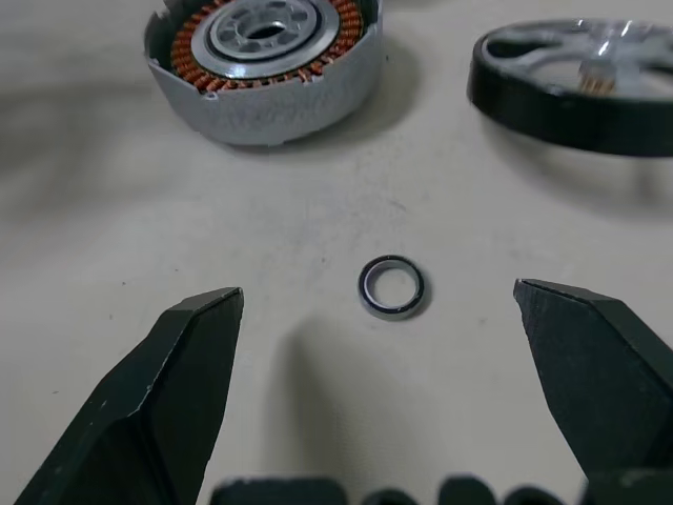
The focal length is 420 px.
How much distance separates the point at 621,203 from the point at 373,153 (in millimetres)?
86

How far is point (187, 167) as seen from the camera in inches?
6.46

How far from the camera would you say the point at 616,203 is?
0.448ft

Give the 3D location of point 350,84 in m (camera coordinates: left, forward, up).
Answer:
(-0.007, 0.150, 0.061)

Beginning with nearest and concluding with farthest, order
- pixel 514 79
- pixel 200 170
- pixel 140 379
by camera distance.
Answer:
pixel 140 379 → pixel 514 79 → pixel 200 170

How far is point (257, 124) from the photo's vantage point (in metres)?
0.149

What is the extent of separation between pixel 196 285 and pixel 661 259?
147 mm

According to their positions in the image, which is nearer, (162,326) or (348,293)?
(162,326)

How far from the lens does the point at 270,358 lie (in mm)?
122

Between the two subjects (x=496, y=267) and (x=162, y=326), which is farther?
(x=496, y=267)

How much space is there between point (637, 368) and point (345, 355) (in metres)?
0.074

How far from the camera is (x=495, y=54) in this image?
0.147 meters

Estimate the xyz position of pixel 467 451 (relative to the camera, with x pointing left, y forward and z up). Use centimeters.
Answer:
(-3.5, 10.5, -5.1)

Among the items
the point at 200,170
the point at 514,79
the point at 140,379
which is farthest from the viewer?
the point at 200,170

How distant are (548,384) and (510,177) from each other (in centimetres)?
8.5

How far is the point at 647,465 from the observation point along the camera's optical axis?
0.198 ft

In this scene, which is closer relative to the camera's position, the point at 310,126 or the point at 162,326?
the point at 162,326

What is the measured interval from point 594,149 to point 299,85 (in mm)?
93

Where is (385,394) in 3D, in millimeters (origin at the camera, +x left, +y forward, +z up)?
(-15, 115, -39)

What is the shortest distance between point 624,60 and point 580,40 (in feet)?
0.056

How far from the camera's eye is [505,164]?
15.0 centimetres

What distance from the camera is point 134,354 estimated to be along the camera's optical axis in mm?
66

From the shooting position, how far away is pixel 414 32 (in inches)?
7.59
